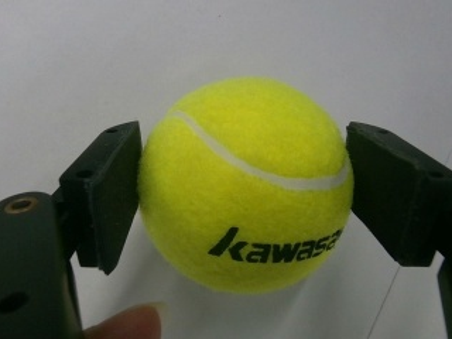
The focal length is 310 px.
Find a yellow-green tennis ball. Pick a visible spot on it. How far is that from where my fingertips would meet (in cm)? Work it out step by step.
Where the fingertips would meet: at (236, 156), depth ≈ 10.8 cm
Yellow-green tennis ball: at (245, 184), depth ≈ 6.2 cm
Ahead = object depth − fingertip depth = 6.2 − 10.8 = -4.6 cm
Right of the fingertips ≈ 0.0 cm
Down from the fingertips ≈ 0.8 cm
Distance = √(ahead² + right² + down²) = √((-4.6)² + 0.0² + 0.8²) = 4.7 cm
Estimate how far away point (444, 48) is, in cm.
17.4
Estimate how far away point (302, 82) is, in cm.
15.8
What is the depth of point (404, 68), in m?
0.17
